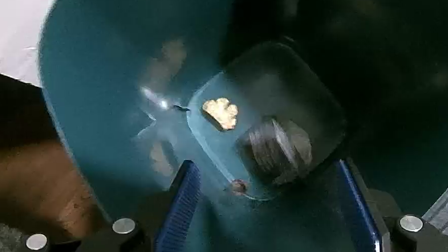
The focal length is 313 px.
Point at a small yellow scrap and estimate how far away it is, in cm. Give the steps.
Position in the image: (222, 116)
Endpoints: (209, 99), (235, 124)
Span in pixels = √((235 − 209)² + (124 − 99)²) = 36 px
True span ≈ 4.7 cm
Distance from the camera = focal length × true span ÷ span in pixels = 313 × 4.7 ÷ 36 = 40.9 cm
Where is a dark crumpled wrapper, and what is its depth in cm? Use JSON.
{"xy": [279, 147], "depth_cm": 38.1}
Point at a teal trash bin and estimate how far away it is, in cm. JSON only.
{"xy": [116, 25], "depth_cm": 20.8}
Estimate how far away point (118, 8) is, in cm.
19.8
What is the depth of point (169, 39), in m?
0.284
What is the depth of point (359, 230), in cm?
8.5
